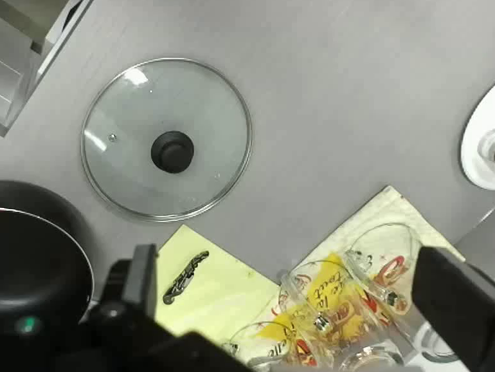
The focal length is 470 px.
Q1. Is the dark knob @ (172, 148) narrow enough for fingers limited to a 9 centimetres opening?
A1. yes

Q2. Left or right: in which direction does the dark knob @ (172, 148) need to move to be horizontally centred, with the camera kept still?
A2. right

